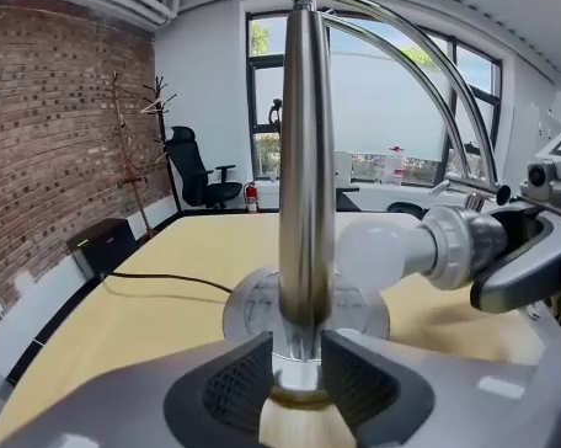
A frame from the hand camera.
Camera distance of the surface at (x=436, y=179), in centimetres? ~215.1 cm.
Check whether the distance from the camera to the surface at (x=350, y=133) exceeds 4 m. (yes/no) No.
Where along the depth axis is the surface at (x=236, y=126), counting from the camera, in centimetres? ~206.6 cm.
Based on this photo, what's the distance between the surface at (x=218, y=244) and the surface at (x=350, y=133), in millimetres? ~2391 mm.
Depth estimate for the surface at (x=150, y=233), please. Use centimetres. ~176.2 cm.
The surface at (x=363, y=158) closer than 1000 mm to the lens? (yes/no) No.
